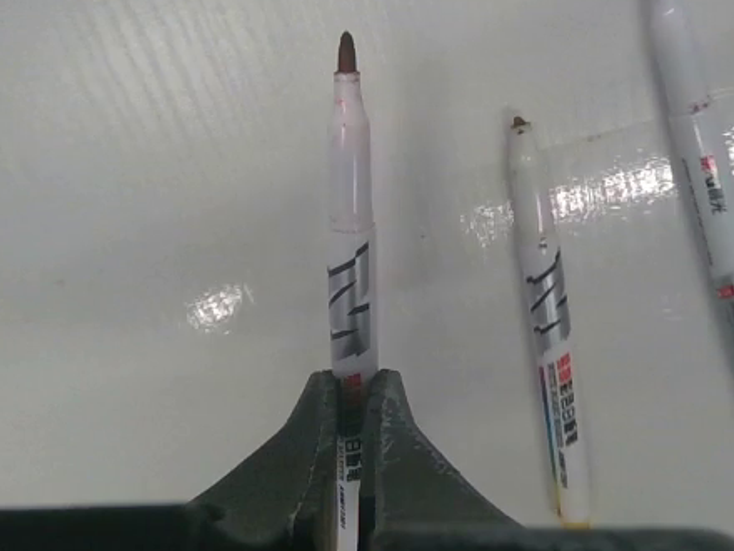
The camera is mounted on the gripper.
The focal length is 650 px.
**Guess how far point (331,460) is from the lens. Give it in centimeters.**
9.4 centimeters

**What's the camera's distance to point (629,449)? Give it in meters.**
0.189 meters

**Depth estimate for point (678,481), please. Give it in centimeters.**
19.4 centimeters

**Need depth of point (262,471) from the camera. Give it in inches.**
3.5 inches

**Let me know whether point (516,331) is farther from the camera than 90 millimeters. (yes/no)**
yes

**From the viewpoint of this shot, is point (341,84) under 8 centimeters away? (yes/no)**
no

